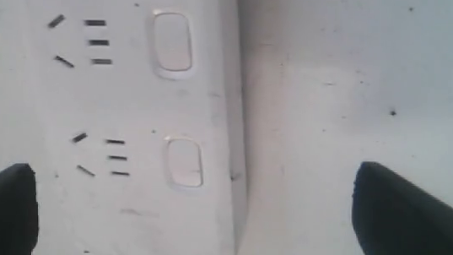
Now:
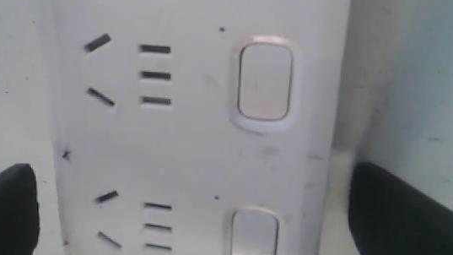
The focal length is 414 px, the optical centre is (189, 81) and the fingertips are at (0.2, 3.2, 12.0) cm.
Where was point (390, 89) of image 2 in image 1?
[289, 46]
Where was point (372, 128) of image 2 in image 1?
[282, 78]
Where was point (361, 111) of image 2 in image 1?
[272, 66]
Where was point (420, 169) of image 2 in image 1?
[321, 107]
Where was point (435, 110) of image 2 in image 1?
[325, 60]
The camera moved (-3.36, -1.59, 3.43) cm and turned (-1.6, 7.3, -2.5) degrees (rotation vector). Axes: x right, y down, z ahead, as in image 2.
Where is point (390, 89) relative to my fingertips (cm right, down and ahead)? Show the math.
In image 1: (289, 46)
Lens distortion: small
Without the rotation = (289, 46) rotated by (1.6, -7.3, 2.5) degrees = (236, 38)
Parallax in x = 236 - 390 = -154 px
Pixels from centre = 236 - 189 = 47 px
Depth = (focal length * move right - pixels from centre * move ahead) / parallax = (414 * (-3.36) - 47 * 3.43) / (-154) = (-1391.04 - 161.21) / (-154) = -1552.25 / (-154) = 10.1 cm
Right of the camera = (x - centre x) * depth / focal length = (390 - 189) * 10.1 / 414 = 4.9 cm
Down from the camera = (y - centre y) * depth / focal length = (89 - 81) * 10.1 / 414 = 0.2 cm
Offset = (right, down, depth) - fingertips = (4.9, 0.2, 10.1) - (0.2, 3.2, 12.0) = (4.7, -3.0, -1.9) cm
Between the fingers? no
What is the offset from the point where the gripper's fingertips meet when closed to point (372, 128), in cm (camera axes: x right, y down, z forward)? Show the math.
In image 1: (282, 78)
Lens distortion: small
Without the rotation = (282, 78) rotated by (1.6, -7.3, 2.5) degrees = (228, 69)
Parallax in x = 228 - 372 = -144 px
Pixels from centre = 228 - 189 = 39 px
Depth = (focal length * move right - pixels from centre * move ahead) / parallax = (414 * (-3.36) - 39 * 3.43) / (-144) = (-1391.04 - 133.77) / (-144) = -1524.81 / (-144) = 10.6 cm
Right of the camera = (x - centre x) * depth / focal length = (372 - 189) * 10.6 / 414 = 4.7 cm
Down from the camera = (y - centre y) * depth / focal length = (128 - 81) * 10.6 / 414 = 1.2 cm
Offset = (right, down, depth) - fingertips = (4.7, 1.2, 10.6) - (0.2, 3.2, 12.0) = (4.5, -2.0, -1.4) cm
Between the fingers? no
